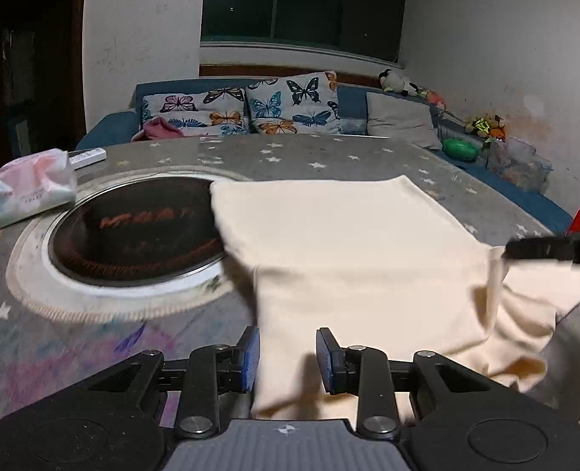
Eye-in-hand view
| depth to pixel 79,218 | 31.9 centimeters. |
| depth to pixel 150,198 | 37.0 centimeters. |
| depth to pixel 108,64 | 153.8 centimeters. |
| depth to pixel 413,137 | 213.5 centimeters. |
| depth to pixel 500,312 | 21.1 centimeters. |
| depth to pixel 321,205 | 36.1 centimeters. |
